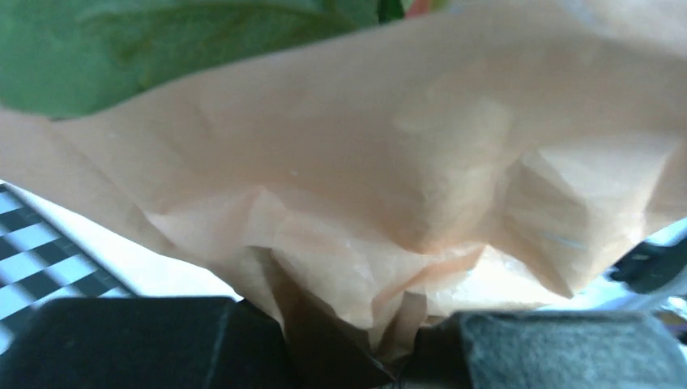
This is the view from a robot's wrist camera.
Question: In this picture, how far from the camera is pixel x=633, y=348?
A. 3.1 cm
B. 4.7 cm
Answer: A

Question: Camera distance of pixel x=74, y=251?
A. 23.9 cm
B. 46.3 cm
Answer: B

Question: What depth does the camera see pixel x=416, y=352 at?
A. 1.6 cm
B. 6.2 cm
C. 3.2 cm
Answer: B

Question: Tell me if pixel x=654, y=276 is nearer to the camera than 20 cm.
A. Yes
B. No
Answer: B

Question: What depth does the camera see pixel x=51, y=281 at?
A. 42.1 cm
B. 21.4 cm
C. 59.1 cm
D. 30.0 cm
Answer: A

